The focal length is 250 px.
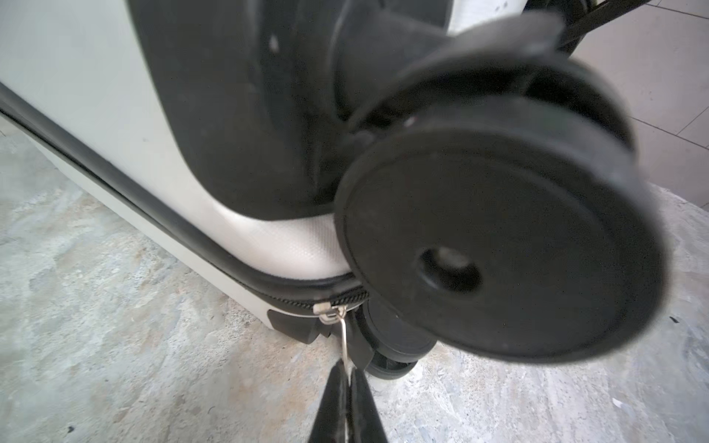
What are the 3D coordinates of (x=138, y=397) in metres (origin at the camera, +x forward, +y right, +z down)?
(0.166, -0.137, 0.102)

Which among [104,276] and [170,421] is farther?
[104,276]

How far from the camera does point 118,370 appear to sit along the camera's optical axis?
0.175m

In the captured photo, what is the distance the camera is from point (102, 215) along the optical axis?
25.3 cm

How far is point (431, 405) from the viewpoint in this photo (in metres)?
0.179

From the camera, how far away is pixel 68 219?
0.248 metres

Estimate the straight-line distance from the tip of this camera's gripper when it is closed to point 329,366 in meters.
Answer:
0.102

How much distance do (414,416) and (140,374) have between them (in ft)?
0.639

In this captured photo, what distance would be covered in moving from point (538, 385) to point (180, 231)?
0.263 m

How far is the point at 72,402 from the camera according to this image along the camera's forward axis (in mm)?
162

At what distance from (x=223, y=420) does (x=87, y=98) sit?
0.176m

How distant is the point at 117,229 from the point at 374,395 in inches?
10.94

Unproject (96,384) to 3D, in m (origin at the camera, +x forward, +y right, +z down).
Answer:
(0.169, -0.168, 0.096)

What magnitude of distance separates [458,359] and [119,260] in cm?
30.6

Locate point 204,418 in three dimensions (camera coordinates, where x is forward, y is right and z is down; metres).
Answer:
(0.162, -0.091, 0.113)

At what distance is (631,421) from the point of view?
7.35 inches

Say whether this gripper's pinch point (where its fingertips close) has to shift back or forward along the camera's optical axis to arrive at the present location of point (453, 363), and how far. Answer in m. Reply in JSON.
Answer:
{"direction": "forward", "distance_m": 0.104}

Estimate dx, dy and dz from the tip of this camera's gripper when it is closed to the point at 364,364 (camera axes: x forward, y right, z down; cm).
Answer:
(6.9, 1.5, 2.9)

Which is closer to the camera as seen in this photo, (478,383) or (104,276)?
(478,383)

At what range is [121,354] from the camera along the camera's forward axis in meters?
0.181

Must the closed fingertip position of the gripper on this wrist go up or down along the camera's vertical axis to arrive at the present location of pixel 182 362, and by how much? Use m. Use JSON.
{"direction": "down", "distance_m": 0.036}

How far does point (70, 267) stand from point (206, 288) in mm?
123

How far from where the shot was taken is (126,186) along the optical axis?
94mm

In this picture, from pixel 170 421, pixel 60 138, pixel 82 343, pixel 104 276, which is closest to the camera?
pixel 60 138

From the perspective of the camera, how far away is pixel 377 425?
6.4 centimetres

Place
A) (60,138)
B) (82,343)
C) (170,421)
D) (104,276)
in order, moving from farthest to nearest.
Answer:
1. (104,276)
2. (82,343)
3. (170,421)
4. (60,138)
